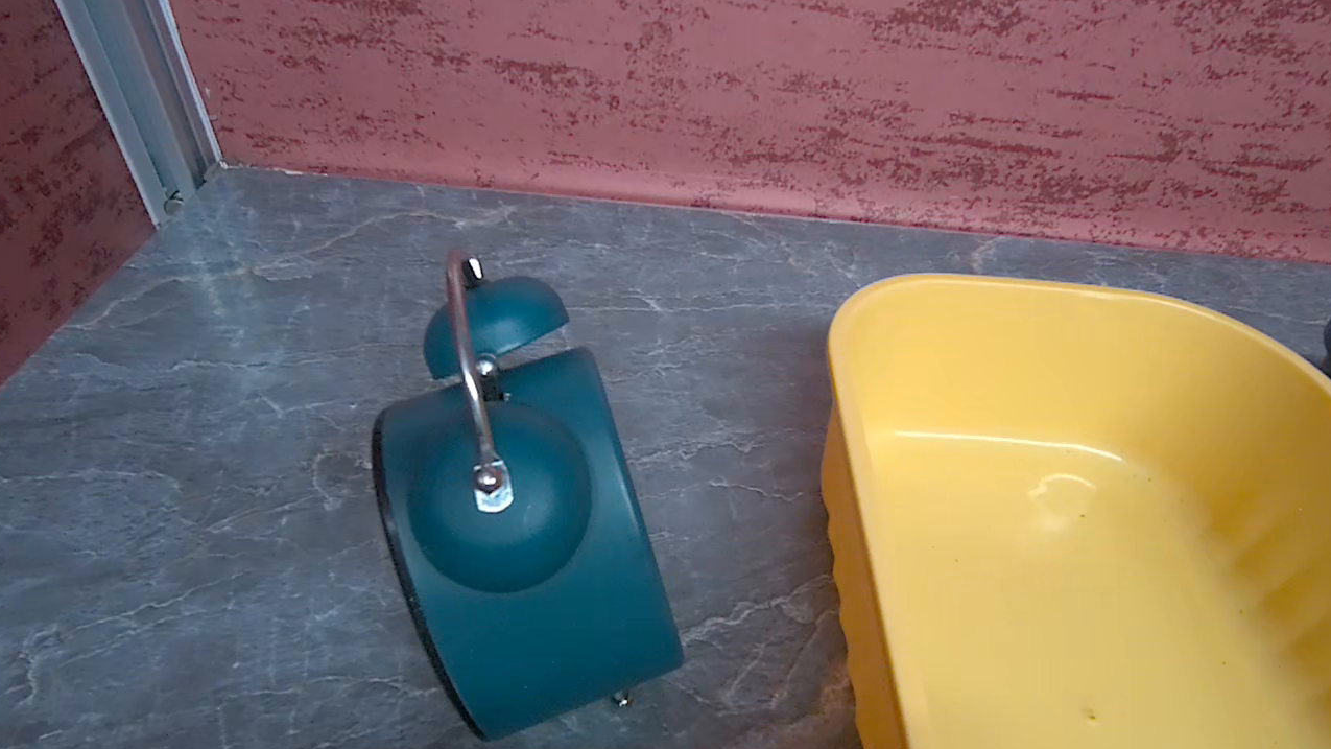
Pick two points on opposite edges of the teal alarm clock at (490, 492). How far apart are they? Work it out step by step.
Physical size ≈ 5.2 cm
Opposite edges: (381, 525), (624, 452)
Size in the image = sqrt((624 - 381)^2 + (525 - 452)^2) = 254 px
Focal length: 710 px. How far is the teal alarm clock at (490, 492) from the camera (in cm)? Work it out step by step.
Distance = focal length * physical size / size in the image = 710 * 5.2 / 254 = 14.5 cm
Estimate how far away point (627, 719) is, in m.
0.198
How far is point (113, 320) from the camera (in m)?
0.300
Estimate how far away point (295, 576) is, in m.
0.222
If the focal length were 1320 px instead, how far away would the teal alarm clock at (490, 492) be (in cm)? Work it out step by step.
Distance = focal length * physical size / size in the image = 1320 * 5.2 / 254 = 27.0 cm
